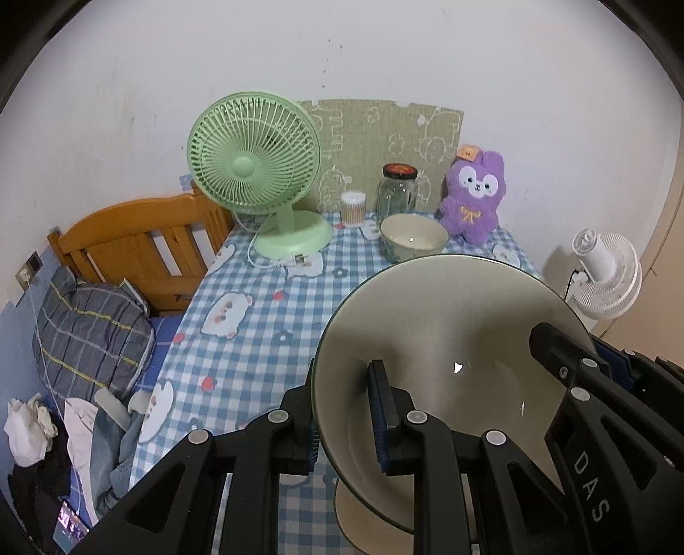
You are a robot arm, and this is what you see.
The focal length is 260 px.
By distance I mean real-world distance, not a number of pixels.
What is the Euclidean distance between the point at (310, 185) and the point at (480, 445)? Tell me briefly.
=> roughly 0.402 m
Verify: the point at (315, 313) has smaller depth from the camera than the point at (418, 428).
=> No
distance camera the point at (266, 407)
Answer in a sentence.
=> It's 0.296 m away.
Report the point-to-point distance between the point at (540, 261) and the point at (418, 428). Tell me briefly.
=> Roughly 0.912 m in a straight line.
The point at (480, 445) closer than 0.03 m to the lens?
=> No
